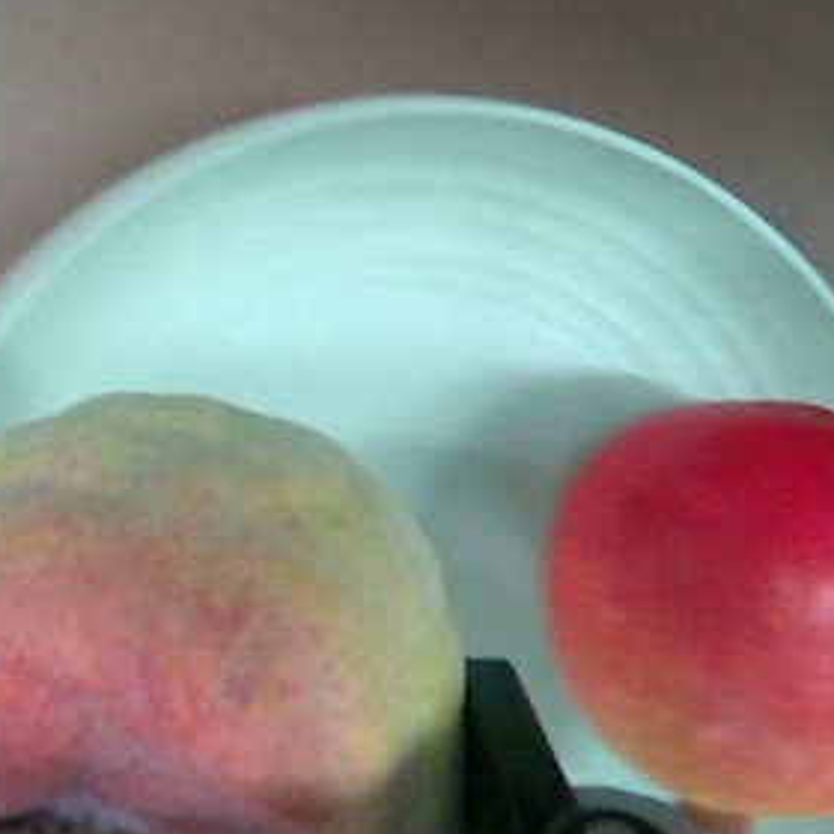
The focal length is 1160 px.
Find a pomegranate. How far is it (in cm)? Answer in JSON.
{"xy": [758, 603], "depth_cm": 20.4}
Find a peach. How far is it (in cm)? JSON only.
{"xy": [147, 677], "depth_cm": 11.9}
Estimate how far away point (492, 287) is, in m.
0.260
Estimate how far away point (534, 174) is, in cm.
25.4
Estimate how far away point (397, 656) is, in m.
0.129
